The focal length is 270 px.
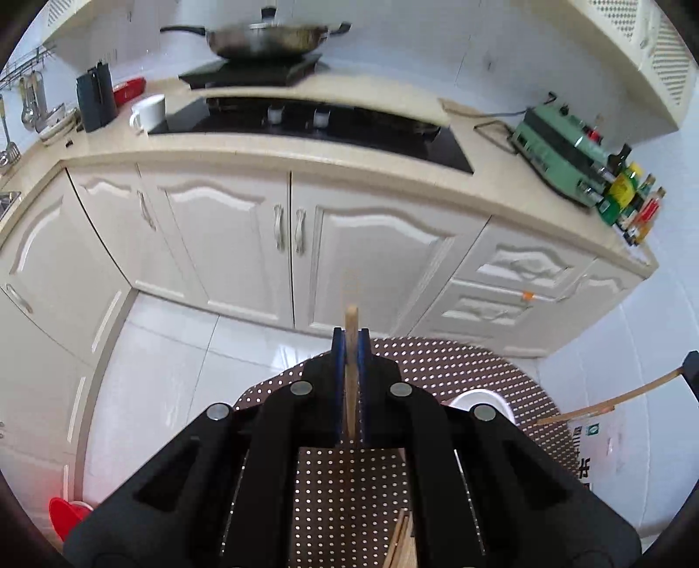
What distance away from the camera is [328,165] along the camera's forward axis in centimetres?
43.8

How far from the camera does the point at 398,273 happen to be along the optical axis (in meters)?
0.659

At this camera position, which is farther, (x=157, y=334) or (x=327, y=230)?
(x=157, y=334)

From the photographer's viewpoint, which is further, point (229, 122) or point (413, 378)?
point (229, 122)

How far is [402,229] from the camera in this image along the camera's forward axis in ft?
1.791

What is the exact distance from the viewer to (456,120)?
718 millimetres

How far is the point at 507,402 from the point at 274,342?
88.6 cm

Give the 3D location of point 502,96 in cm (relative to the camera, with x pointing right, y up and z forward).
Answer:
(54.7, 62.7, 71.0)

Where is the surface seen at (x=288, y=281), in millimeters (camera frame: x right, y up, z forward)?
(-175, -30, 737)

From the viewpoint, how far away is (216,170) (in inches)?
18.38

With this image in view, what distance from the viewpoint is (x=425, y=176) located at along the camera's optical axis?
1.467 ft

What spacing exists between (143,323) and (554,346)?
6.127 feet

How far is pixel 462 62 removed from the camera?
0.649 m

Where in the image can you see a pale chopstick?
(350, 350)

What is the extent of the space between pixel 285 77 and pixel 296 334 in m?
0.892

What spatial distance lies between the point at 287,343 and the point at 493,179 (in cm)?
90.1

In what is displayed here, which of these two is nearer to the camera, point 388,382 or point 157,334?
point 388,382

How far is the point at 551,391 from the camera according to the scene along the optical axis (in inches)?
36.76
